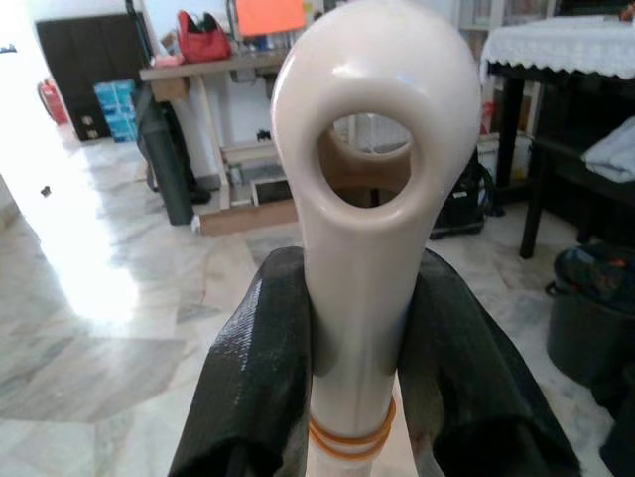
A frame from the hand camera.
In terms of distance to the camera, which is greater: point (x=561, y=353) or point (x=538, y=67)? -> Point (x=538, y=67)
In terms of distance to the camera, which is greater: point (x=305, y=270) or point (x=182, y=331)? -> Point (x=182, y=331)
In terms of distance to the camera, which is greater: point (x=325, y=232) or point (x=345, y=437)? -> Point (x=345, y=437)
Say the depth of point (x=19, y=398). -> 110.2 centimetres
What's the spatial distance between point (x=561, y=353) and point (x=182, y=331)? -> 106.5 centimetres
